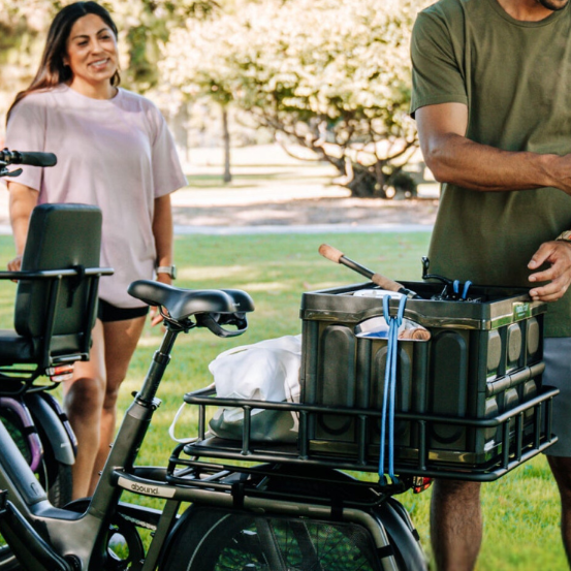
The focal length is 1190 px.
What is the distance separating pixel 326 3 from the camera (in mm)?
25839

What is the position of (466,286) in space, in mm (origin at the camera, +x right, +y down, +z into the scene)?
(511, 3, 3351)

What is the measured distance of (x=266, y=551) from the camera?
3233mm

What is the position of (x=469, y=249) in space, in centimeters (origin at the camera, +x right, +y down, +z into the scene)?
(56, -11, 361)

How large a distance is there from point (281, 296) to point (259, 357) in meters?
8.66

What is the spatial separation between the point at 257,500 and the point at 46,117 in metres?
2.27

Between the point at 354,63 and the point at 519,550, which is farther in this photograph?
the point at 354,63

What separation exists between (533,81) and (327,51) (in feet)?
70.0

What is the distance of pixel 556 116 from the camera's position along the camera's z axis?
3.50 meters

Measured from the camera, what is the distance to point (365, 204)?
24668 mm

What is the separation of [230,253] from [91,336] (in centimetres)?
1143

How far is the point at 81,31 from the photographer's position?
16.0 ft

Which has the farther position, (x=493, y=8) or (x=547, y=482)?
(x=547, y=482)

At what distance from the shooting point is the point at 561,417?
3.57 metres

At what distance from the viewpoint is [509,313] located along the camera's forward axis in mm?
2865

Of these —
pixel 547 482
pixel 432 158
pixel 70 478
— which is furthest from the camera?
pixel 547 482

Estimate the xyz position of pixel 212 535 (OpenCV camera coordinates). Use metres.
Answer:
(-0.20, 0.69, 3.29)

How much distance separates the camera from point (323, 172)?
4208cm

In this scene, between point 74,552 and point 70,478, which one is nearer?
point 74,552

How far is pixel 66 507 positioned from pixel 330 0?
2337 cm

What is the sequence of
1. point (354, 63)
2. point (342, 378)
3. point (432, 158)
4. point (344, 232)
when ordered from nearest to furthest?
point (342, 378) → point (432, 158) → point (344, 232) → point (354, 63)

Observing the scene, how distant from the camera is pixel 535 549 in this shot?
4.54m

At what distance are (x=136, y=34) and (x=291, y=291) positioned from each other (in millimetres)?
18156
